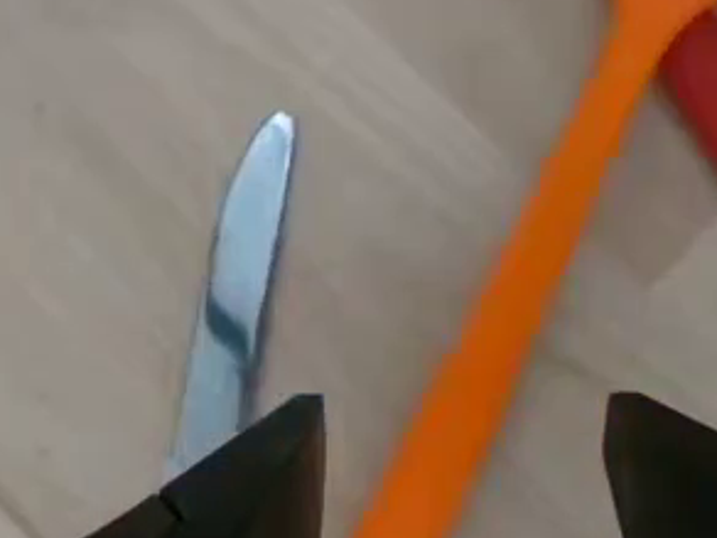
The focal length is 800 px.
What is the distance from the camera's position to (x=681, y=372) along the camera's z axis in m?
0.162

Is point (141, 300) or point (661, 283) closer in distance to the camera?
point (661, 283)

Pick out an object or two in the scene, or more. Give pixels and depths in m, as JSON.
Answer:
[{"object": "knife blade", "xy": [232, 298], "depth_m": 0.180}, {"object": "orange spatula", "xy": [583, 187], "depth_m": 0.152}]

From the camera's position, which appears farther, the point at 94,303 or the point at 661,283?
the point at 94,303

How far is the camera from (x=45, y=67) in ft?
0.619

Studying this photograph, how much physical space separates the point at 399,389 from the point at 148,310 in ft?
0.202

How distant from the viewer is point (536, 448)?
170 mm

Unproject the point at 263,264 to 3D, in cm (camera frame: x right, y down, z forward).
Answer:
(-2.1, -0.1, 17.8)

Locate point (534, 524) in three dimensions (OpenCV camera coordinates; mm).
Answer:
(38, 56, 171)

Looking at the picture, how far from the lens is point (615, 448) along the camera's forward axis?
103 millimetres

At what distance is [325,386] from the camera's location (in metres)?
0.179

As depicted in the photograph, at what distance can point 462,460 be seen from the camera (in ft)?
0.538

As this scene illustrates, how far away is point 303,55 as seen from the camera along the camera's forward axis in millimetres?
175

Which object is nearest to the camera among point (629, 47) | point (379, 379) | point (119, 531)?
point (119, 531)

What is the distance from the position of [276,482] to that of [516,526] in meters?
0.110

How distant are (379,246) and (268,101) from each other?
0.133 feet

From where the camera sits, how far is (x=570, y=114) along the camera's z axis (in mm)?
164

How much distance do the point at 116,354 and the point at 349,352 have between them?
57 mm
